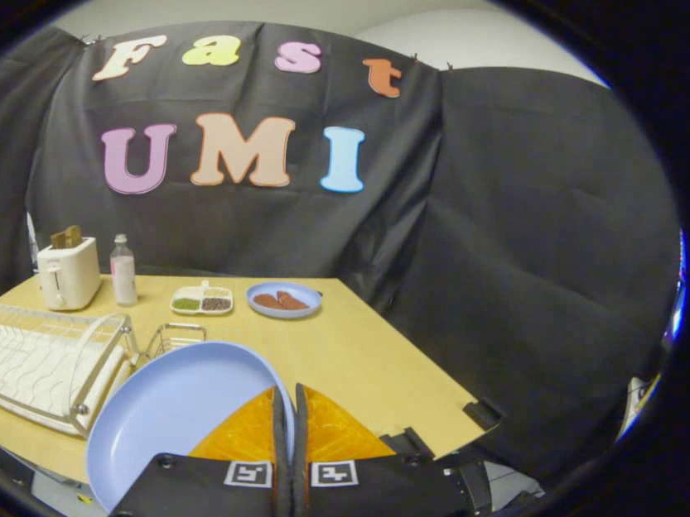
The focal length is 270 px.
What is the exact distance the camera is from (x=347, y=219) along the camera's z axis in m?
1.045

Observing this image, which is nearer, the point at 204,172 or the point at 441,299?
the point at 204,172

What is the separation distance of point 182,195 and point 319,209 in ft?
1.691

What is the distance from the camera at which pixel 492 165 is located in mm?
895

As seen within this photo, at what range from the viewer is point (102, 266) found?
29.55 inches

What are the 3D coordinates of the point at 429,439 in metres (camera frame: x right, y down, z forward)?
(0.164, 0.338, 0.343)

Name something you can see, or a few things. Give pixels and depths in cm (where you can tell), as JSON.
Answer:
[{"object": "clear bottle", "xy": [122, 272]}, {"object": "white wire dish rack", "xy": [32, 361]}, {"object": "small divided dish", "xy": [202, 302], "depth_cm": 63.3}, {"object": "table", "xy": [372, 361], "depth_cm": 55.5}, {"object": "white toaster", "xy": [69, 272], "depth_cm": 38.9}, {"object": "small wire basket", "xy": [174, 334]}]

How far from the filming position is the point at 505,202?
85.1 centimetres

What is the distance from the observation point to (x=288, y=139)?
0.924 m

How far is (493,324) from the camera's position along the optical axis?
84.6 cm

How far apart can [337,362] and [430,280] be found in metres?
0.716

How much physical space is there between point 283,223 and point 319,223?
0.450ft

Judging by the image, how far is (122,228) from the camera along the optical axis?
0.759 m

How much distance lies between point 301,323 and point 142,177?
0.831 meters

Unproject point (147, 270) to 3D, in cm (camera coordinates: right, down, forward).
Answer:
(-74.0, 3.5, 83.3)

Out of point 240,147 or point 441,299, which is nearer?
point 240,147

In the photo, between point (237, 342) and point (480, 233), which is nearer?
point (237, 342)

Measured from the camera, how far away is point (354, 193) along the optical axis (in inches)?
41.85
